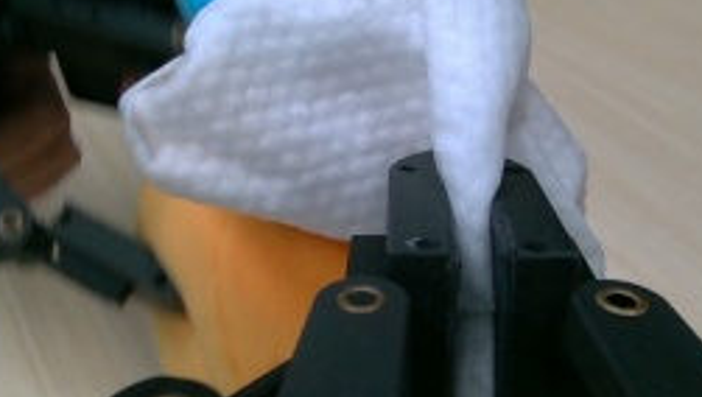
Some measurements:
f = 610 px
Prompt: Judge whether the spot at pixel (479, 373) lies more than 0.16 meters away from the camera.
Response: No.

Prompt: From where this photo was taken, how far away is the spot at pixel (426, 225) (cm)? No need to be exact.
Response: 8

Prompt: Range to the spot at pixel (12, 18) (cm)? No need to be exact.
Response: 17

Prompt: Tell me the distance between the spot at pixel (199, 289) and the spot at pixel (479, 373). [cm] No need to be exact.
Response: 6

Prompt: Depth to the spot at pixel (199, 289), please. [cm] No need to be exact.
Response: 13

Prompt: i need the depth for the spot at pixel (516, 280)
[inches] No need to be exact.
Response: 3

